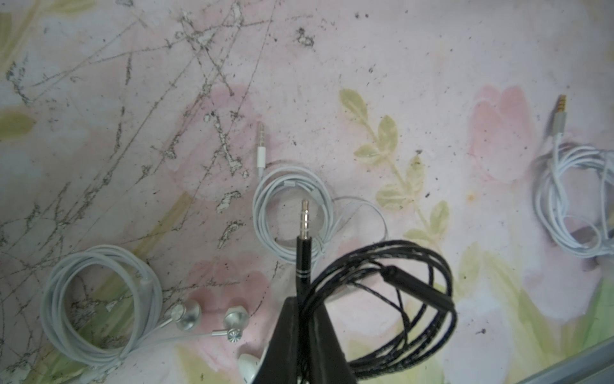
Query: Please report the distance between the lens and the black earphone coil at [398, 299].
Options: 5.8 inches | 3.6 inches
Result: 5.8 inches
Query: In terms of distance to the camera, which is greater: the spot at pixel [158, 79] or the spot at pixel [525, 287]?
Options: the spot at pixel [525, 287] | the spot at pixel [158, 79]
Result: the spot at pixel [525, 287]
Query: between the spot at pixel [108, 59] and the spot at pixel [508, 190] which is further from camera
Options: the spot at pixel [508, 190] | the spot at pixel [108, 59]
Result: the spot at pixel [508, 190]
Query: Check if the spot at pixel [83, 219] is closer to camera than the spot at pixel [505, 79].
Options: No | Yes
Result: Yes
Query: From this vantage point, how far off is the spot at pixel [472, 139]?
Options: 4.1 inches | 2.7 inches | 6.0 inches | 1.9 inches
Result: 6.0 inches
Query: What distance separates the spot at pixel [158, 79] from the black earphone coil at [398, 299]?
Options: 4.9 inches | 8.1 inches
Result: 8.1 inches
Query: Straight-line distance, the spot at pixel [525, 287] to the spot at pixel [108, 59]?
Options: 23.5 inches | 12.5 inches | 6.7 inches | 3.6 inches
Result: 12.5 inches
